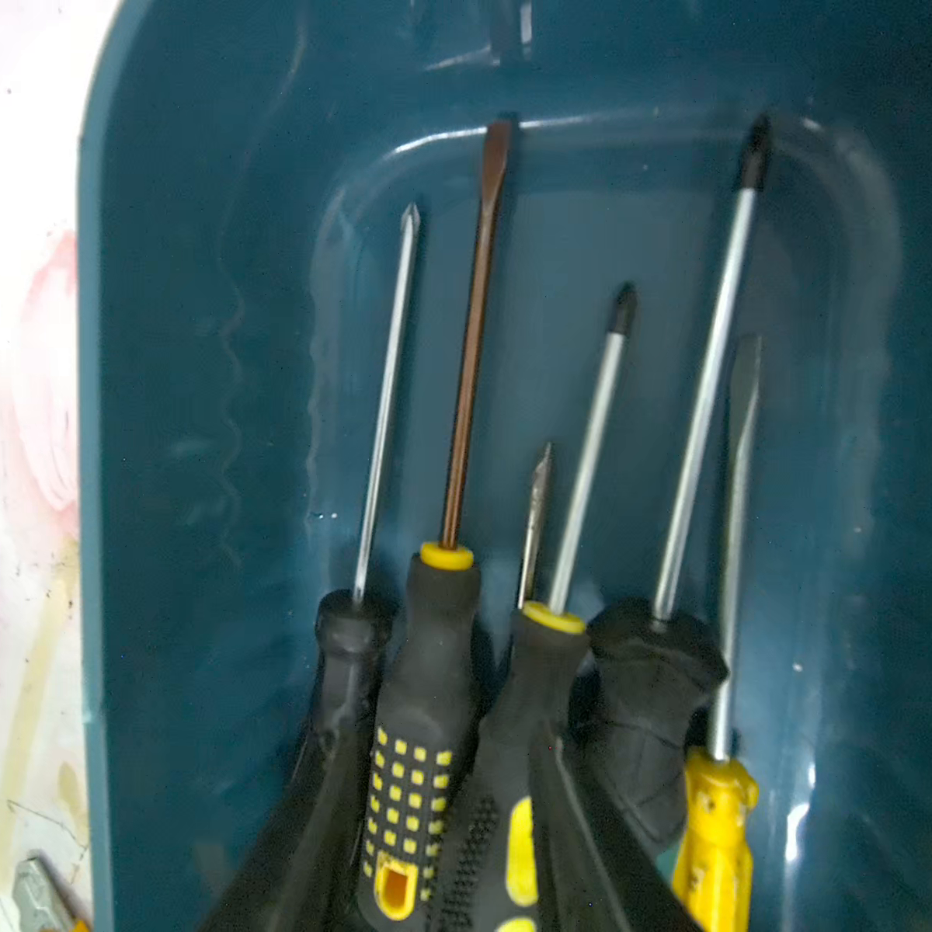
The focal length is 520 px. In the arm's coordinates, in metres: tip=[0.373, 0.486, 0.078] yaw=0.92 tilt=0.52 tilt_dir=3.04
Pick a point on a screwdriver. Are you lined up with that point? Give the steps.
Screwdriver: pixel (425, 707)
Where the gripper would land: (480, 672)
Error right in the image: about -0.012 m
Error up in the image: about -0.006 m
Image right, in the arm's axes = (cos(yaw), sin(yaw)) = (cos(0.92), sin(0.92)) = (0.606, 0.796)
Image up, in the arm's axes = (-sin(yaw), cos(yaw)) = (-0.796, 0.606)
Move = error right * image right + error up * image up = -0.012 * (0.606, 0.796) + (-0.006) * (-0.796, 0.606) = (-0.002, -0.013) m
Target = tip + move = (0.373, 0.486) + (-0.002, -0.013) = (0.371, 0.473) m
Length of the move = sqrt((-0.002)^2 + (-0.013)^2) = 0.013 m
Lined up (within 0.02 m)? 0.013 < 0.02, so yes
